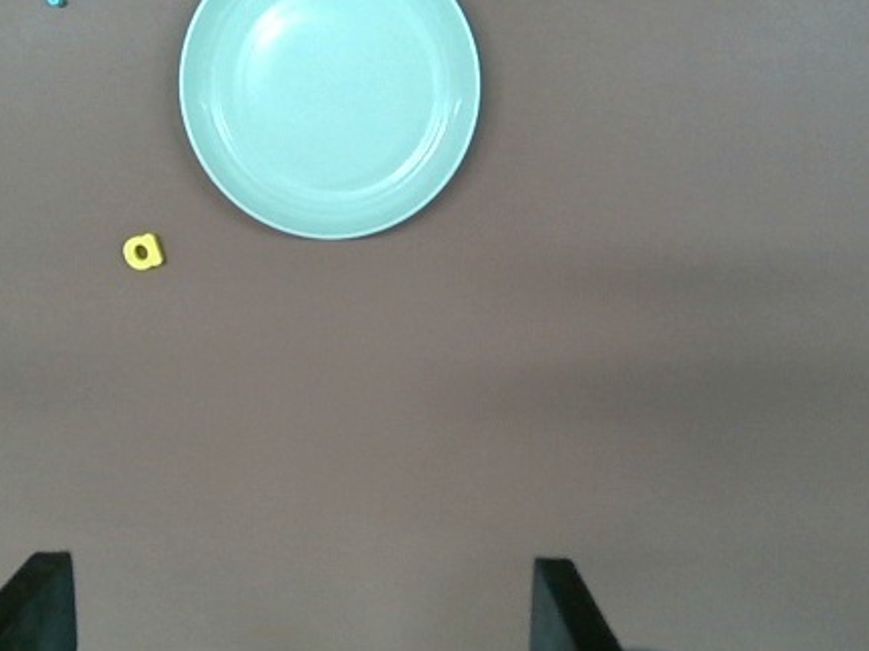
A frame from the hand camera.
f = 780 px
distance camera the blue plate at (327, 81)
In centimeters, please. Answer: 53.2 centimetres
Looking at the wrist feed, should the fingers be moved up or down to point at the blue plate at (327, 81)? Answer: Up
